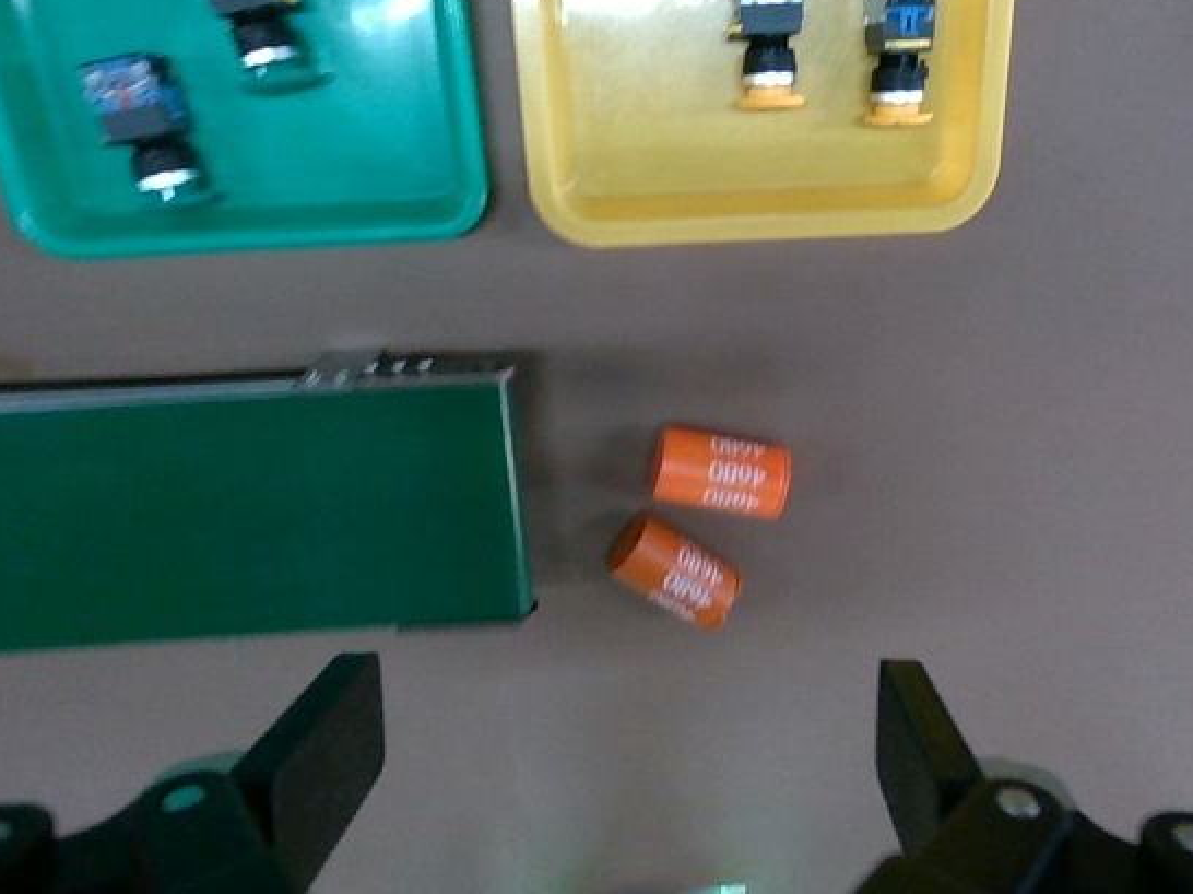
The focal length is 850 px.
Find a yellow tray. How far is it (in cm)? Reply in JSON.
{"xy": [645, 173], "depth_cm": 49.3}
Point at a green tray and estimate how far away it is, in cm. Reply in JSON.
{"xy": [341, 149], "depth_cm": 47.5}
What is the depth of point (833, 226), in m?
0.49
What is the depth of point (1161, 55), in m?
0.49
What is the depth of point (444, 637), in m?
0.59
